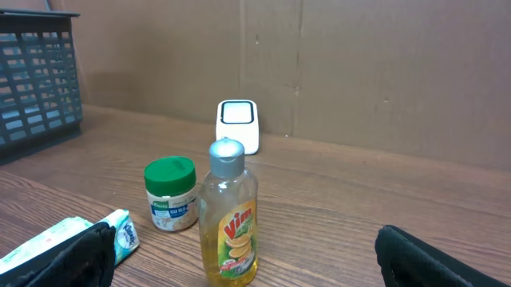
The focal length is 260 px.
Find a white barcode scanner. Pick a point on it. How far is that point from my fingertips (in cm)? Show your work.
Where the fingertips would meet: at (252, 236), depth ≈ 9.5 cm
White barcode scanner: at (236, 114), depth ≈ 57.6 cm
Forward = object depth - fingertip depth = 57.6 - 9.5 = 48.1 cm
Right of the fingertips ≈ -3.6 cm
Down from the fingertips ≈ -9.6 cm
Straight-line distance = sqrt(forward^2 + right^2 + down^2) = sqrt(48.1^2 + (-3.6)^2 + (-9.6)^2) = 49.2 cm
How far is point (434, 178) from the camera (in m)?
0.48
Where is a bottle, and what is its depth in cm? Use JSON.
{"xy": [227, 194], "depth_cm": 22.8}
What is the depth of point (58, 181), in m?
0.46
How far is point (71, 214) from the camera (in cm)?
38.3
